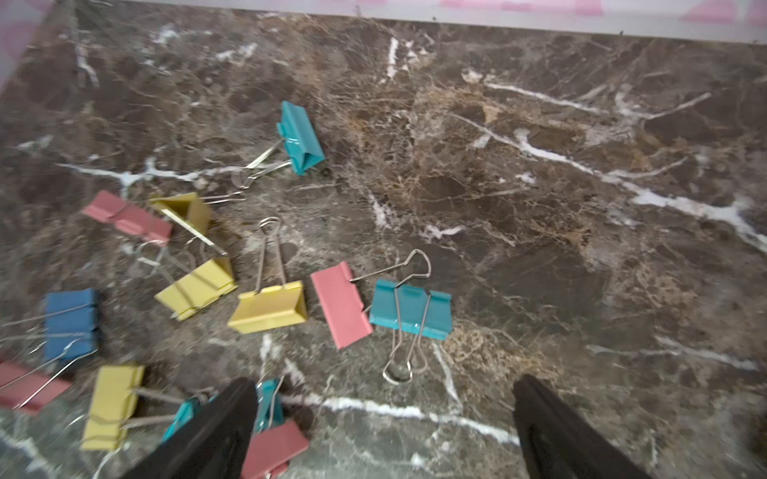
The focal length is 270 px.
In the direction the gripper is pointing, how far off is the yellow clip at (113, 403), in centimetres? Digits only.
5.9

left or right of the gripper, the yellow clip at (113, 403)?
left

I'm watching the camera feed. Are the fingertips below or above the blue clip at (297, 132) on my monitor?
Below.

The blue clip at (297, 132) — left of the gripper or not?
Yes.

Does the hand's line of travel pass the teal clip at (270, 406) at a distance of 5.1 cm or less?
No.

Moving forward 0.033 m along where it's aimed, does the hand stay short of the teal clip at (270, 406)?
Yes.

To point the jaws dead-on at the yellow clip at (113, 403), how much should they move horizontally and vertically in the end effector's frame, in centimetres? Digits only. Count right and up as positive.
-19.3, -9.5

